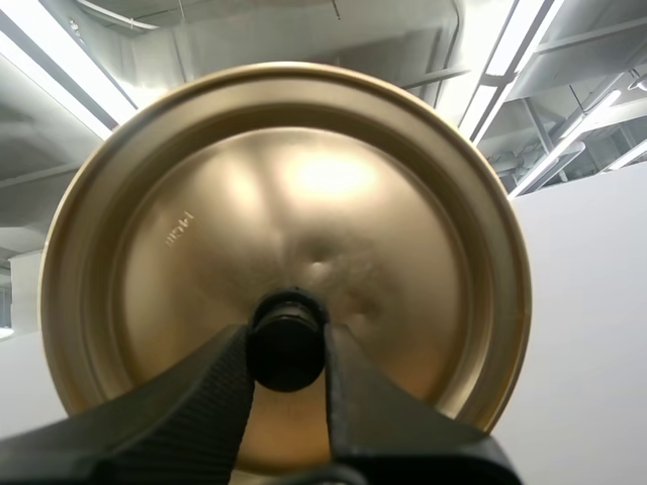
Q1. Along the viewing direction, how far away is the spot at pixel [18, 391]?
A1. 0.485 m

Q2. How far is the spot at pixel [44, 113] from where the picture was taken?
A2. 2.009 m

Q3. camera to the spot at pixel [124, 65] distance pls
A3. 2.104 m

